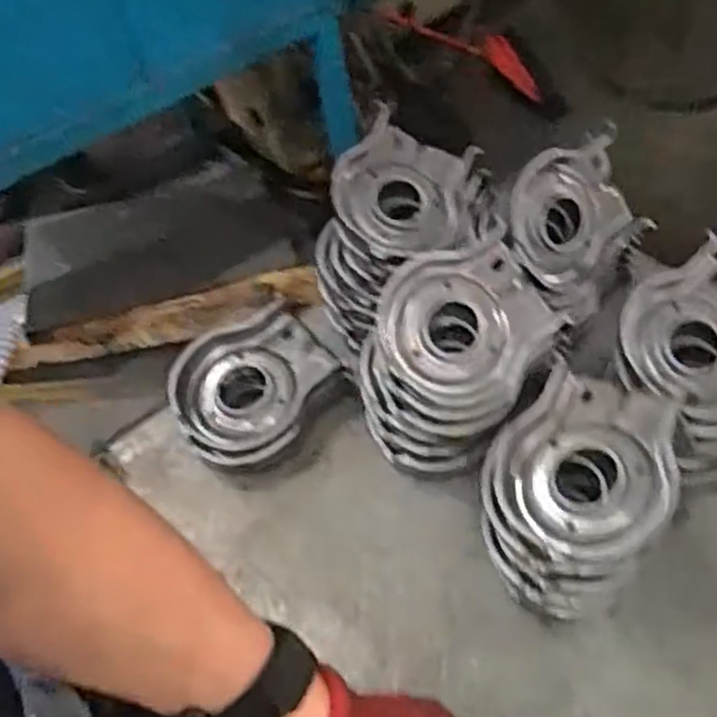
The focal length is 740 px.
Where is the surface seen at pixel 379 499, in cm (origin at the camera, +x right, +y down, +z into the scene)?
(1.7, 10.3, 55.0)

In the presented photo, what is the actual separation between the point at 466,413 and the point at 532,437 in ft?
0.182

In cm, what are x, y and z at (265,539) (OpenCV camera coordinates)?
(-6.5, 12.9, 54.5)

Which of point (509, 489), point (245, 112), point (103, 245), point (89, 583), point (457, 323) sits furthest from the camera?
point (245, 112)

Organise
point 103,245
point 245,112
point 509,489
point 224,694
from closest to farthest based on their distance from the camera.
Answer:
point 224,694, point 509,489, point 103,245, point 245,112

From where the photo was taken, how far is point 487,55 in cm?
226.2

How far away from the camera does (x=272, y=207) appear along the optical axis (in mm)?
1605

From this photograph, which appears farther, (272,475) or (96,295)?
(96,295)

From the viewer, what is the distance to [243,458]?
0.562 m

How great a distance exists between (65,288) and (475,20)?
1.557m

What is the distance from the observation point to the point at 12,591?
26.8 cm

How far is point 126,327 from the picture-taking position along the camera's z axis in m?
1.396

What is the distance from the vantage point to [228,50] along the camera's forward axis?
1056 millimetres

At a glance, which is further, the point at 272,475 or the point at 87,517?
the point at 272,475

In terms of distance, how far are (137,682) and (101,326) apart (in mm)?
1173

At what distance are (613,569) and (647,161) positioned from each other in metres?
1.516

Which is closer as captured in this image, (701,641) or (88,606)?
(88,606)

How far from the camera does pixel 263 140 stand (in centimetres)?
189.8

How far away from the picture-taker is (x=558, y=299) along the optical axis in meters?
0.567

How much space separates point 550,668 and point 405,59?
1.867 meters

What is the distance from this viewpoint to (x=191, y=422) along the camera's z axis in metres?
0.588

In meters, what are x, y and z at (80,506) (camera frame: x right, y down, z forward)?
(-0.098, 0.053, 0.280)

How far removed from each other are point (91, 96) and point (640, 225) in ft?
2.641
